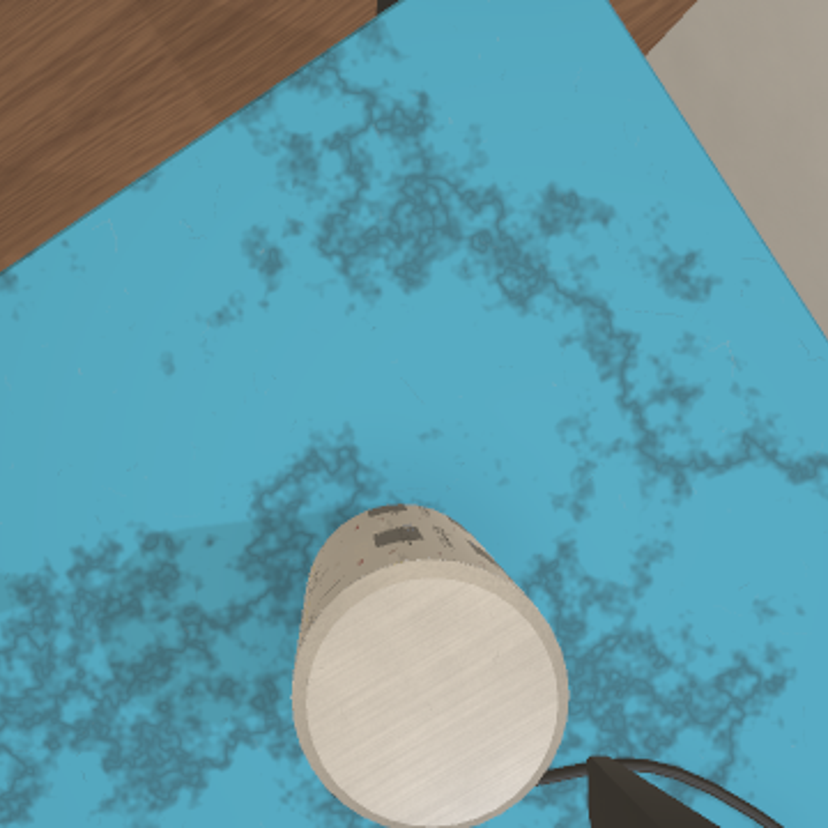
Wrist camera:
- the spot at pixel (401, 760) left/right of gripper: right
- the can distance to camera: 217 millimetres
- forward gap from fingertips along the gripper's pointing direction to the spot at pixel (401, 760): 96 millimetres
